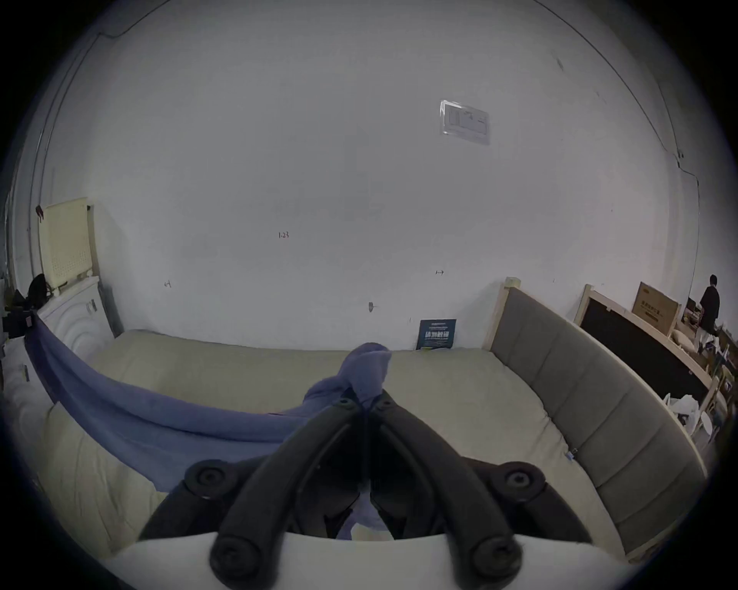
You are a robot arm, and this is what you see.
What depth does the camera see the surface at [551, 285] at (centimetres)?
About 94.4 cm
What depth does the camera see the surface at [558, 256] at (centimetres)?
About 88.3 cm
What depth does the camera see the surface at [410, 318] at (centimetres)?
About 91.7 cm
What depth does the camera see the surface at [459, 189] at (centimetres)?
About 73.5 cm
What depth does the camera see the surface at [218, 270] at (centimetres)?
About 75.5 cm
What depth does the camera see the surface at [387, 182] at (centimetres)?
About 70.7 cm
